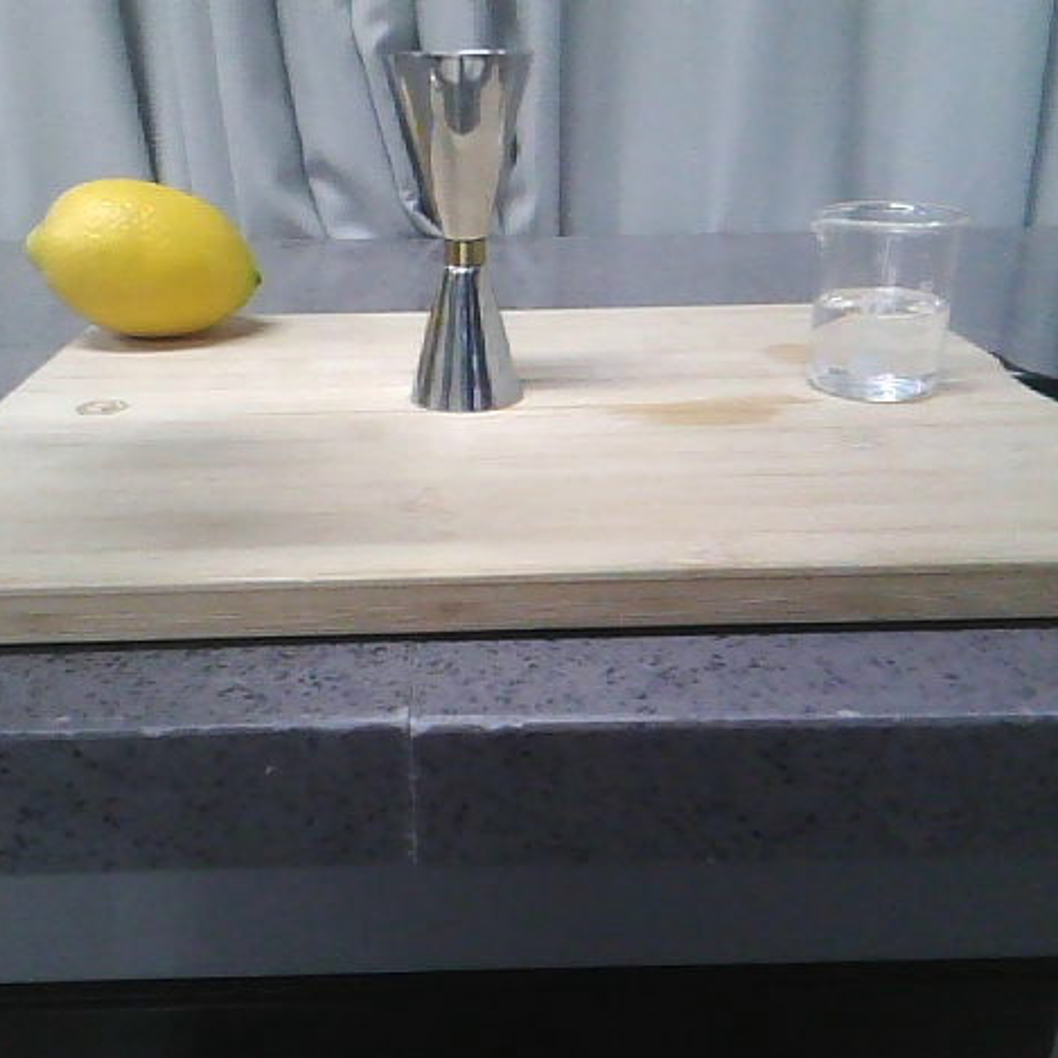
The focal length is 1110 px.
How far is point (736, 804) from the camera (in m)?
0.250
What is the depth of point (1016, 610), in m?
0.272
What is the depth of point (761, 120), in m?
0.786
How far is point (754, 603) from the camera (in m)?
0.270
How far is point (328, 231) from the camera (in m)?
0.824
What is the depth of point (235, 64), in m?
0.760
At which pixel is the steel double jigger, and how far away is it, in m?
(465, 100), 0.348 m
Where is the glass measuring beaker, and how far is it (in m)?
(874, 339), 0.373 m
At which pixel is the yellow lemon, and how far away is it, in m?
(138, 258), 0.437 m
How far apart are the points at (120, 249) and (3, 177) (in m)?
0.469
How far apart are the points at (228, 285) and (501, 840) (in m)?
0.287
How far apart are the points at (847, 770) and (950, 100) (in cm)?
71.4
